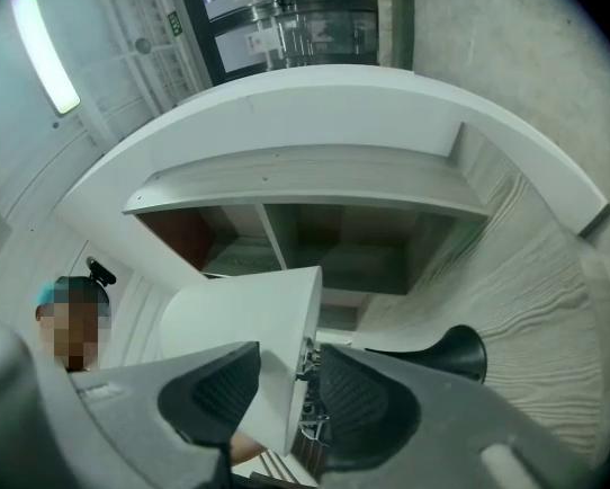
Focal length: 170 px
Estimate the true distance between pixel <216, 139> and pixel <424, 320>. Give it in centimeters. Just the number.
Answer: 49.0
Find the distance between pixel <154, 284> and the camera. Give it in centimeters. Just the number.
Answer: 150.1
From this vantage point, how far off is pixel <216, 139>? Give it in centimeters. Just the number.
Answer: 25.2
For pixel <424, 320> and pixel <369, 298>, whose distance to the camera is larger?
Answer: pixel <369, 298>
What distance separates pixel <236, 185> from the camera? Give it in centimeters. Just the number.
Answer: 20.4
depth check: pixel <191, 183> vs pixel <421, 281>, which is farther
Answer: pixel <421, 281>
